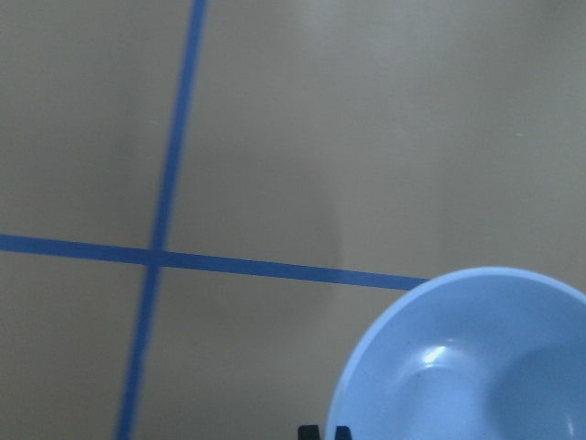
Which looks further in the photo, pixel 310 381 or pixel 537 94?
pixel 537 94

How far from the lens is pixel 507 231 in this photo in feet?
1.089

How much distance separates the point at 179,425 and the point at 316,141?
21.1 centimetres

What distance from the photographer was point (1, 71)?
0.884 feet

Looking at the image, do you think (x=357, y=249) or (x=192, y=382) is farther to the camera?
(x=357, y=249)

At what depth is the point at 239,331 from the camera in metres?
0.284

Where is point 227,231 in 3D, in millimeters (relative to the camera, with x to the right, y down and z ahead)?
(-44, 7, 289)

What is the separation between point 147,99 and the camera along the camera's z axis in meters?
0.286

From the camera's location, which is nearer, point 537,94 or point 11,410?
point 11,410

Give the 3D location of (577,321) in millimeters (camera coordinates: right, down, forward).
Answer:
(122, 43, 182)

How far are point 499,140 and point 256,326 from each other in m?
0.238

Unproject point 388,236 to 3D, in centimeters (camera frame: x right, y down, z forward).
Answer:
(7.0, 1.0, 31.1)

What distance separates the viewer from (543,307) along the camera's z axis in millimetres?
187

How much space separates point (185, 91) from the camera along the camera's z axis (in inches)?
11.45

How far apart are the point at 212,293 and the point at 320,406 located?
0.350 feet

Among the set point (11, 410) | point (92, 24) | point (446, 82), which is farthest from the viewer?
point (446, 82)

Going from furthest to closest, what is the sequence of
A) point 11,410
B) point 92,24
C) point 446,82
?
point 446,82
point 92,24
point 11,410

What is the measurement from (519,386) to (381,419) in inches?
2.55

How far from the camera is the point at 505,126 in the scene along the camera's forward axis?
13.45 inches

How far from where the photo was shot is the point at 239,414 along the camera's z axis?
0.279 meters

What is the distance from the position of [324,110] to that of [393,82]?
60 mm

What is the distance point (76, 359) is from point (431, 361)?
0.211 metres

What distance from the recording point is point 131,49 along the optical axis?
0.940ft
